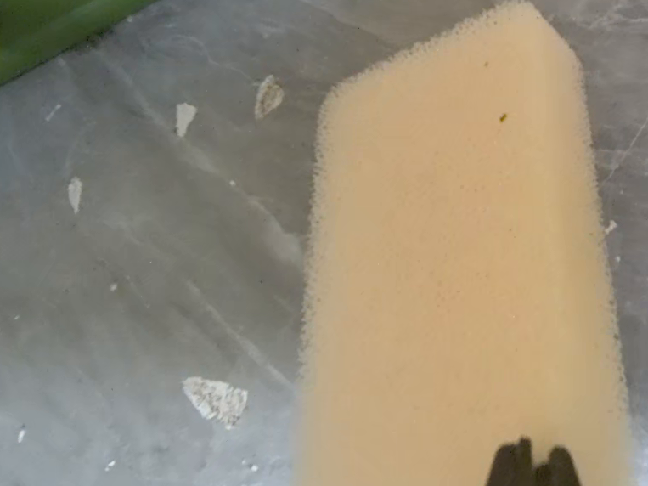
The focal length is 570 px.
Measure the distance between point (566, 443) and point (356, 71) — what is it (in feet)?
0.41

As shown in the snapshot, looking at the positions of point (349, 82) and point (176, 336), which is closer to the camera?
point (349, 82)

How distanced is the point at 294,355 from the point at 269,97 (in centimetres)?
7.8

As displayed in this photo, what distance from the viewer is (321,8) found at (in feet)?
0.64

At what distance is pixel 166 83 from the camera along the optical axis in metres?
0.22

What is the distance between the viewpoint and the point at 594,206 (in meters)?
0.15

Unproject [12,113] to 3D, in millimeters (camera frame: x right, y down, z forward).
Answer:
(-102, -45, 242)

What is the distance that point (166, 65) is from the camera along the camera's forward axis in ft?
0.72

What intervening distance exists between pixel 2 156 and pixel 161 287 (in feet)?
0.25

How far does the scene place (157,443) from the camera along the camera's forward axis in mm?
213

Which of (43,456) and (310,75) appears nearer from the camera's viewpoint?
(310,75)

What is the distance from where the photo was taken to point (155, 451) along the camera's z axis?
0.21m

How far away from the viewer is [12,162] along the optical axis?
24.1 cm

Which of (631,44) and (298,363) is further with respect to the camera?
(298,363)

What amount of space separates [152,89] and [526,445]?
17.5 cm

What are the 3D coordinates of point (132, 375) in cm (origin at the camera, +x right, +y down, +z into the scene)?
(-5.4, 3.7, 21.7)

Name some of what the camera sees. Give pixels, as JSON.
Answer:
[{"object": "beige sponge", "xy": [452, 262]}]

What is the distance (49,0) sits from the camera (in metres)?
0.21
